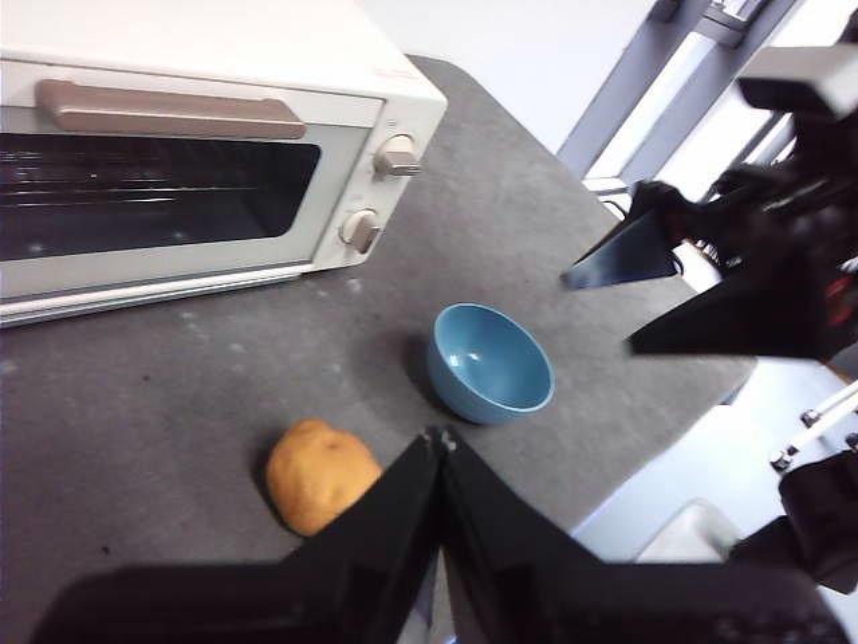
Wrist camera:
How far away is the bowl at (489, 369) from the hand's fingertips? (Unit: inches) Round it. Digits only.
Answer:
18
